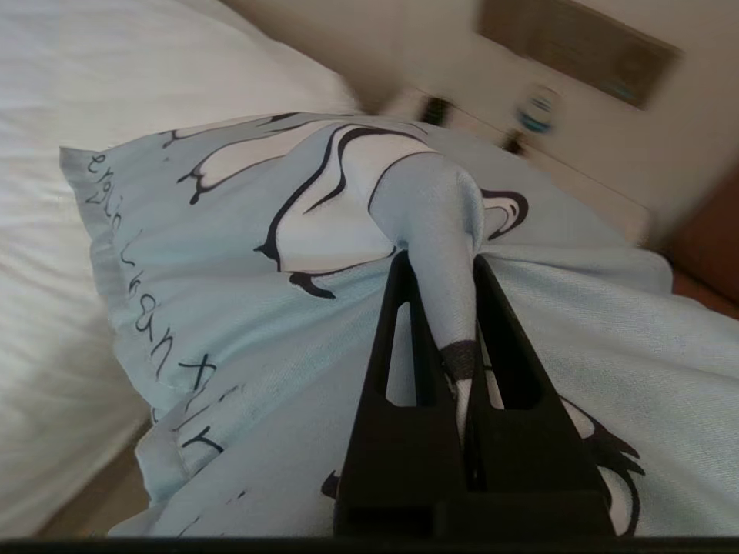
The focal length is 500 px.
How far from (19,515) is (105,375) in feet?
0.67

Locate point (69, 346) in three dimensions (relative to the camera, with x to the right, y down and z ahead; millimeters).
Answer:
(-351, 82, 603)

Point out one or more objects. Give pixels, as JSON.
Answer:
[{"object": "penguin pillow", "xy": [218, 307]}]

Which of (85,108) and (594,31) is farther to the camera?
(85,108)

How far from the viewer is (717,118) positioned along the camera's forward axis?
561mm

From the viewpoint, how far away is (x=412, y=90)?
0.86 metres

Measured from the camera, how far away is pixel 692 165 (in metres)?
0.62

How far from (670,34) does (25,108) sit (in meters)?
0.85

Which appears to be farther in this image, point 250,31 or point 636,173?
point 250,31

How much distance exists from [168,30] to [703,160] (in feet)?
2.72

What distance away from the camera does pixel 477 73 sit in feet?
2.45

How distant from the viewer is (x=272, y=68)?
814mm

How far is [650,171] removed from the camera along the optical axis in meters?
0.67

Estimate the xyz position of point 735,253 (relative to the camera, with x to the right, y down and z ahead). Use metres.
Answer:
(0.510, -0.033, 0.654)

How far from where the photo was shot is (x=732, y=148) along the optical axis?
0.57 meters

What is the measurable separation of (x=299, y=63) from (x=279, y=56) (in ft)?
0.11

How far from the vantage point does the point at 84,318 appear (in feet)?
2.00

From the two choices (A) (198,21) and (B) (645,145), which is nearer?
(B) (645,145)
